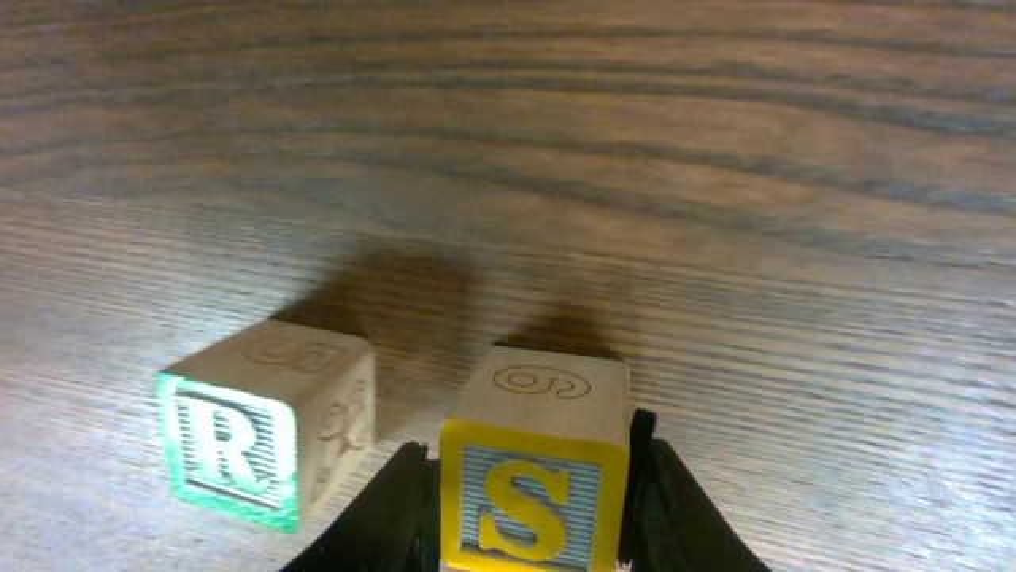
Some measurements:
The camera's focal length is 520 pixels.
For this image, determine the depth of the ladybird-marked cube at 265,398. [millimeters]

93 millimeters

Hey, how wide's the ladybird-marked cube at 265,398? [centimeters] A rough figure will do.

4 centimeters

